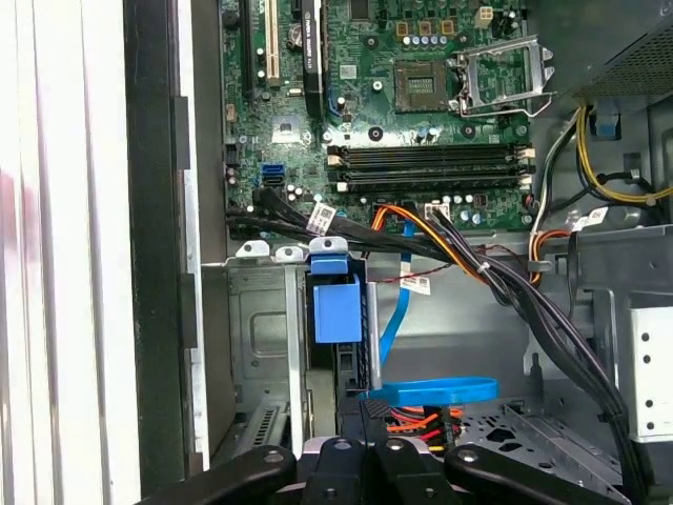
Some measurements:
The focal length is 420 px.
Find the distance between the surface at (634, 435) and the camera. Depth: 188 millimeters.
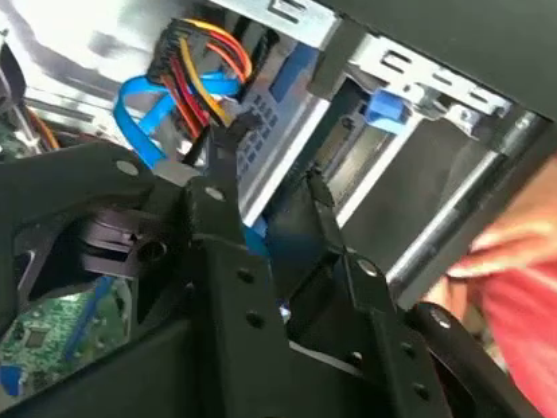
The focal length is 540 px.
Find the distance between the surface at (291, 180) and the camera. Depth: 227 millimeters.
